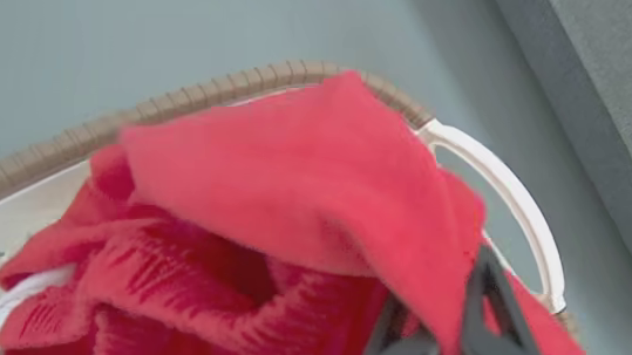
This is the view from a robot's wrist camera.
Tell me how far into the scene pixel [95, 25] sits, measured from the camera.
0.422 m

Looking at this photo, is pixel [448, 86] or pixel [109, 4] farther from where the picture was taken?
pixel [448, 86]

Please tell me whether pixel [260, 25] or pixel [583, 114] is farther from the camera.
pixel [260, 25]

Is the camera more than 0.9 m away from pixel [346, 2]?
no

I'd like the distance from the camera to pixel [185, 57].
0.432 m

Straight-line distance, pixel [109, 4] to pixel [346, 2]?
0.179 m

